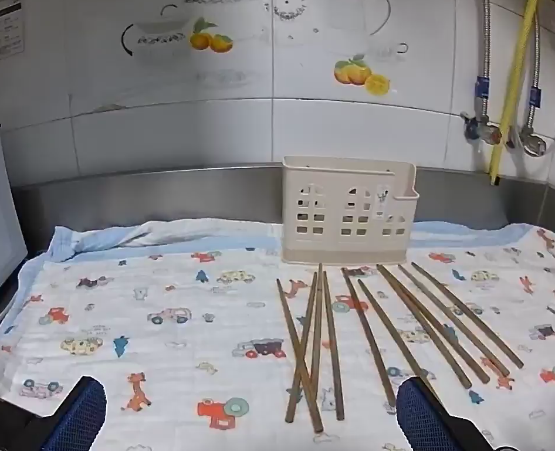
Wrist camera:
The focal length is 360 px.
I want to know how far the spot at (306,372) is from the camera. Report lengths in centimetres.

32.8 centimetres

So how far away from us is the spot at (144,26) in this picture, in centimetres?

47.6 centimetres

Quick one: depth of the spot at (467,168), in centimetres?

65.5 centimetres

What's the length of the vector from the spot at (301,355) to the spot at (294,260), in centimetres?

18.8 centimetres

What is the distance between the spot at (467,168) and the spot at (144,26), measured point to point, in centimetres?

63.6 centimetres

How far back from the lens is the spot at (294,260), in centimetres?

52.0 centimetres

